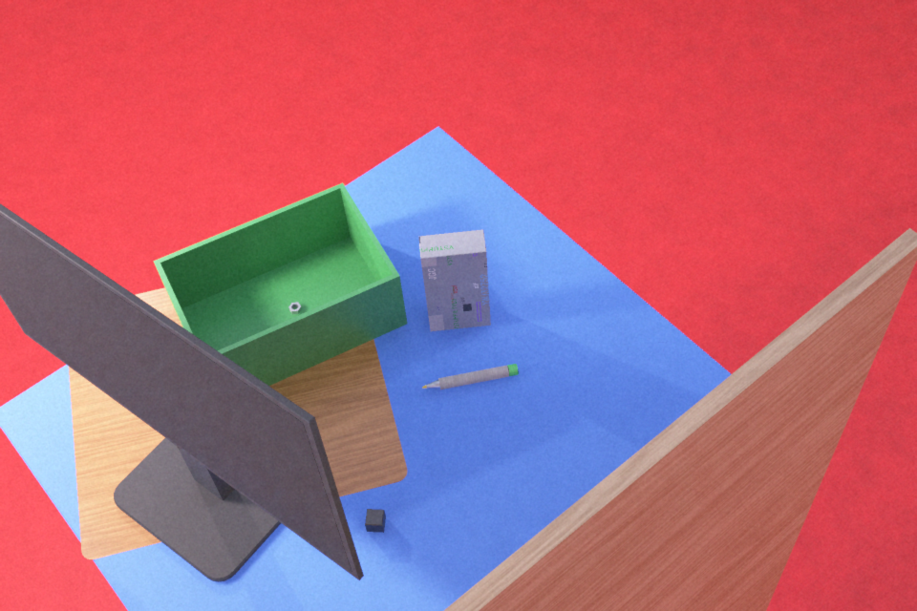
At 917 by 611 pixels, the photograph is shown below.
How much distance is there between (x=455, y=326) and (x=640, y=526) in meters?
0.615

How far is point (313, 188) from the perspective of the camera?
117.90 inches

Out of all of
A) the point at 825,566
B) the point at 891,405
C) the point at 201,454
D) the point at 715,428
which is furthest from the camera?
the point at 891,405

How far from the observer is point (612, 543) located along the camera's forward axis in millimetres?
1162

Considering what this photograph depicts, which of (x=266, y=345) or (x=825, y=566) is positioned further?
(x=825, y=566)

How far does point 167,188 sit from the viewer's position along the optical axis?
3.022 meters

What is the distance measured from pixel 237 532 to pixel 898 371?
1.631 m

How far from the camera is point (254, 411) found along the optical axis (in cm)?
115.7

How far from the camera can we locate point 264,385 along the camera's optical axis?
109.7 centimetres

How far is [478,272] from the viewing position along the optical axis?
163.9 cm

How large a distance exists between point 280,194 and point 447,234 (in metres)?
1.446

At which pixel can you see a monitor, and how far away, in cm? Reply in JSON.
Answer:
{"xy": [182, 409], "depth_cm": 133.3}

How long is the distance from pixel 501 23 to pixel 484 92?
0.899 ft

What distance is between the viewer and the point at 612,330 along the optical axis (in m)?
1.731

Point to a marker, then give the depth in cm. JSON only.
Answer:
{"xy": [474, 377], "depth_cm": 167.9}

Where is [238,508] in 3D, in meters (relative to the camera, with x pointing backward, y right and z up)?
(-1.586, -0.296, -0.273)

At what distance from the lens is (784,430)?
4.379ft

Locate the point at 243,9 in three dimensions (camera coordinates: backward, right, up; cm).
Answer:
(-341.0, -62.3, 85.8)

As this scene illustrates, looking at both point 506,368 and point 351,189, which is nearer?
point 506,368
